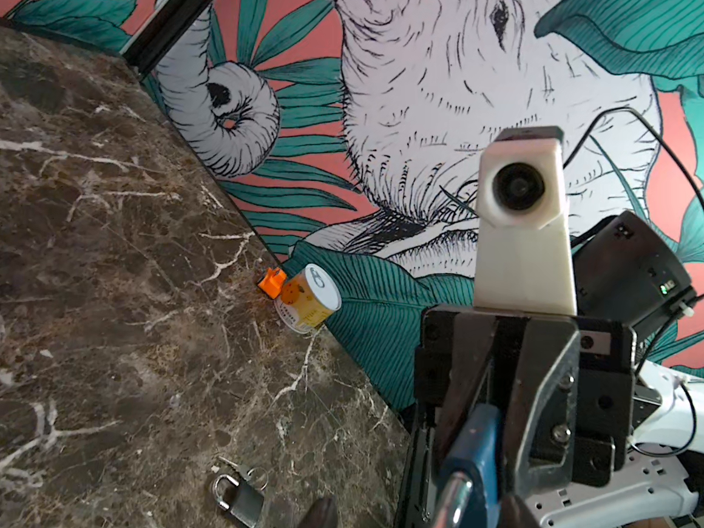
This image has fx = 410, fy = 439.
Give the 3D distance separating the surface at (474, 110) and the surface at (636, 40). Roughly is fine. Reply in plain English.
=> I'd say 24 cm.
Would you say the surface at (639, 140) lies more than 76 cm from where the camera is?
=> No
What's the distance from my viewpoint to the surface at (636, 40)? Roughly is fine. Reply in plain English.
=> 54 cm.
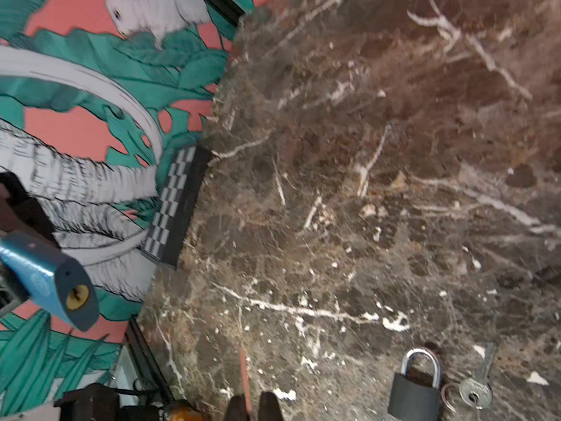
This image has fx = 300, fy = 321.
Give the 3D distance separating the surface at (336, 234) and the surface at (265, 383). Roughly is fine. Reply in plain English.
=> I'd say 17 cm.
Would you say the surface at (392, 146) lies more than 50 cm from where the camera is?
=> No
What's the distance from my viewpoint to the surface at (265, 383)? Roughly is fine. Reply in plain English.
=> 32 cm.
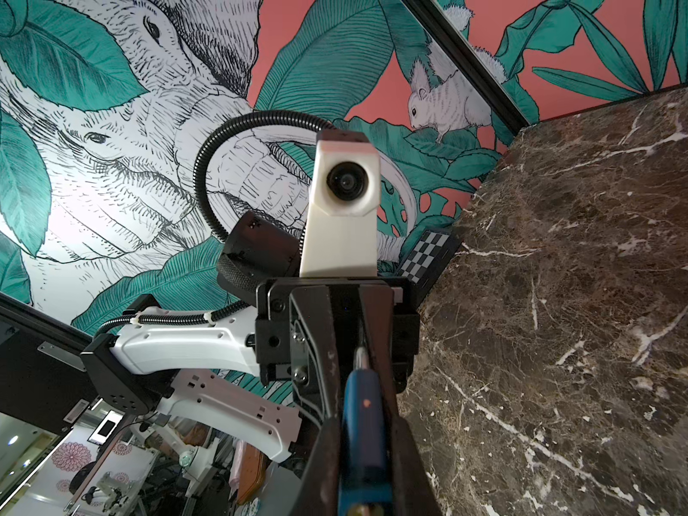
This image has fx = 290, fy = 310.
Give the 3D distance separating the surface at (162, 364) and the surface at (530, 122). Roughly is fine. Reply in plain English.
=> I'd say 88 cm.
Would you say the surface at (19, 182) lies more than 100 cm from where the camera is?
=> No
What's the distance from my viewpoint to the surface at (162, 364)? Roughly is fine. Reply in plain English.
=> 34 cm.
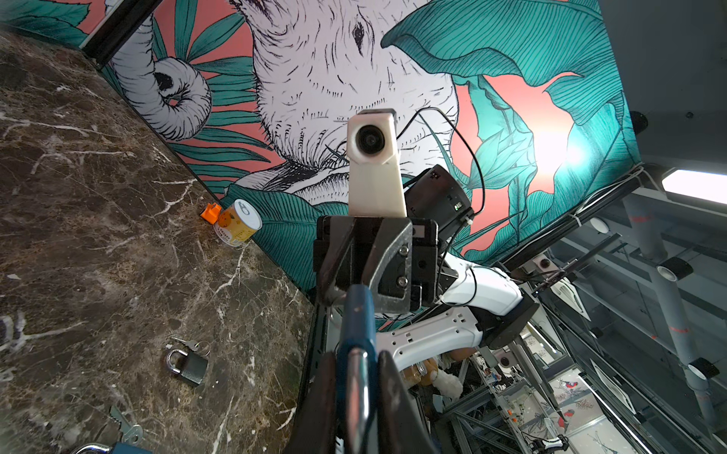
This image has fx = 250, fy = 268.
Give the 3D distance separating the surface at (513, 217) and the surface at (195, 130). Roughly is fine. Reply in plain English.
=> I'd say 88 cm.
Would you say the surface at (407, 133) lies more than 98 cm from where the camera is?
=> No
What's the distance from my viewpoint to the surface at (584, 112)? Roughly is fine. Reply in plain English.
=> 65 cm.
